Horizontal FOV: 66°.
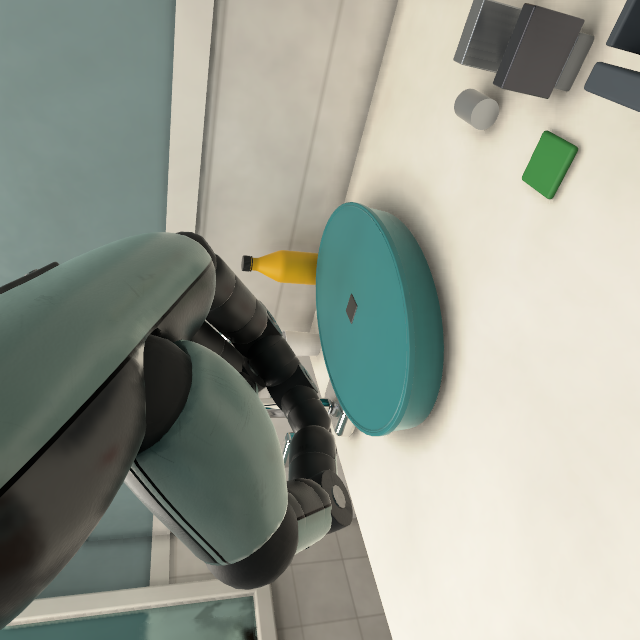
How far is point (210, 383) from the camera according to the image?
0.09 metres

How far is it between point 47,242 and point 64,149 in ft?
0.68

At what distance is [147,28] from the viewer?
2.712 ft

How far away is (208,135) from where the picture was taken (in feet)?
3.13

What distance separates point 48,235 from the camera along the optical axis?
100.6cm

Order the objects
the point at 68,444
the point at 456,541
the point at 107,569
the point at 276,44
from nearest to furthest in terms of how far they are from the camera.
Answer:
the point at 68,444 < the point at 456,541 < the point at 276,44 < the point at 107,569

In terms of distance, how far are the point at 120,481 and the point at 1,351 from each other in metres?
0.03

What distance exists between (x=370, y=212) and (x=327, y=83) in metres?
0.33

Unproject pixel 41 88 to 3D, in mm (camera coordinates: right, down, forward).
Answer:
(-482, -401, 847)

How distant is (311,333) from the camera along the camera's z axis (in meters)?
1.23

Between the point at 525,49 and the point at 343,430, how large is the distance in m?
0.71

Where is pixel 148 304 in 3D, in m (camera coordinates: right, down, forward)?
(-0.032, -0.003, 0.092)

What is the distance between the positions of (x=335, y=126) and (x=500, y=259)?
558mm

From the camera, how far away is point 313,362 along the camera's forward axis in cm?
127.2

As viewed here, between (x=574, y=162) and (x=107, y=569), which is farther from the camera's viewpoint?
(x=107, y=569)

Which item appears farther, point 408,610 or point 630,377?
point 408,610

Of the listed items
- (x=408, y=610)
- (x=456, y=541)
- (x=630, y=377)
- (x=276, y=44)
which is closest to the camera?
(x=630, y=377)

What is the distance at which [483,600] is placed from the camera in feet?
1.89

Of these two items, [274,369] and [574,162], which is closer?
[274,369]

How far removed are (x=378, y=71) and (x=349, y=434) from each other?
712 millimetres

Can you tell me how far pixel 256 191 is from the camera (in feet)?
3.42

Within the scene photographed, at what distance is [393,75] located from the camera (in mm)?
885

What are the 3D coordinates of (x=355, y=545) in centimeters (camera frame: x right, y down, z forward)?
(13.6, 86.7, 188.2)
